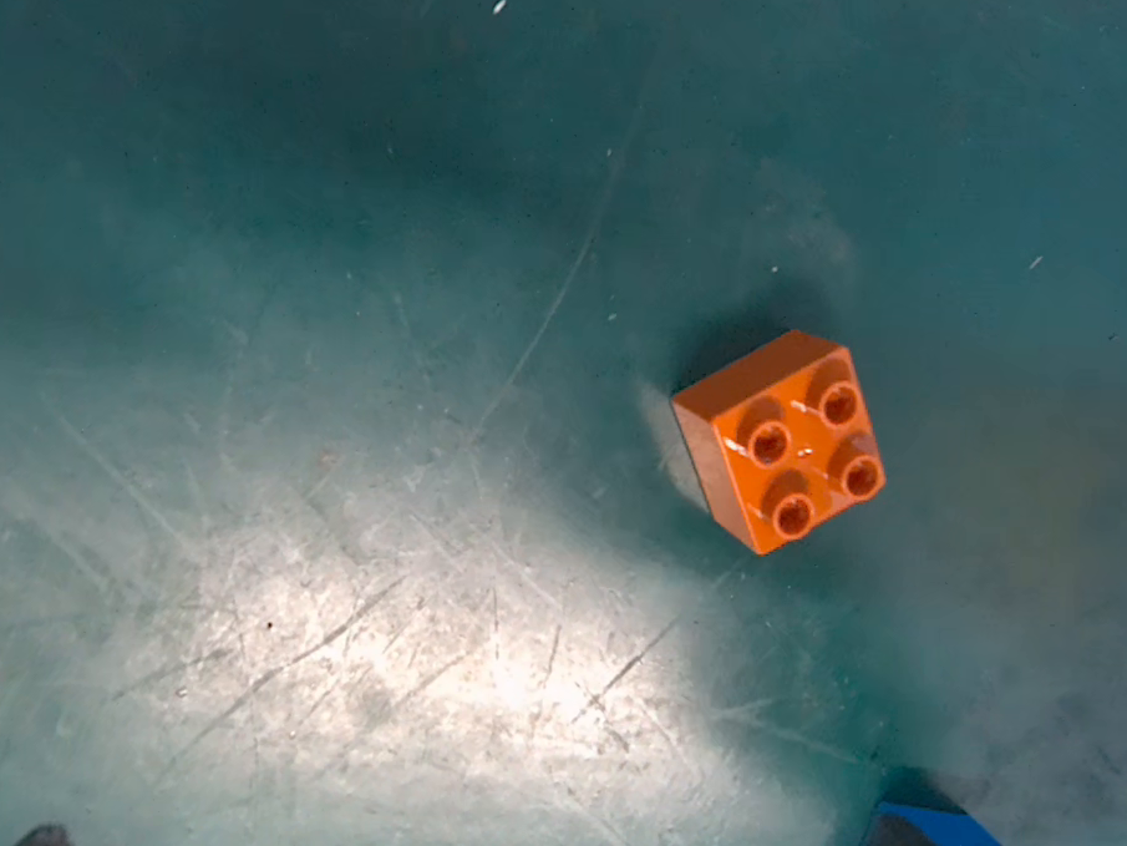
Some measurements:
<question>Edge to edge, how wide is the orange brick @ (x=776, y=425)?</question>
<answer>3.5 cm</answer>
